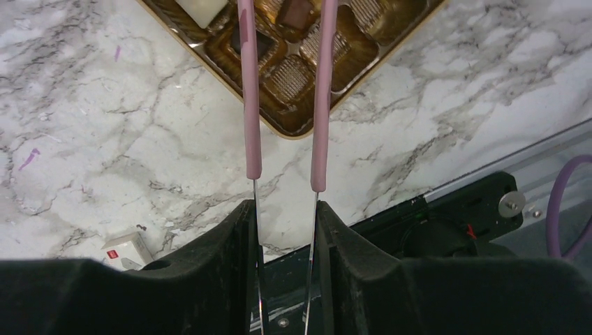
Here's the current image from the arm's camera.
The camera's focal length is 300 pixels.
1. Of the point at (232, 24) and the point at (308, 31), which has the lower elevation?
The point at (232, 24)
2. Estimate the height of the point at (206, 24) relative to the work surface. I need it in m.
Roughly 0.025 m
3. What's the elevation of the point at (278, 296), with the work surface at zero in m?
Roughly 0.000 m
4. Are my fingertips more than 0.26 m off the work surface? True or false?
False
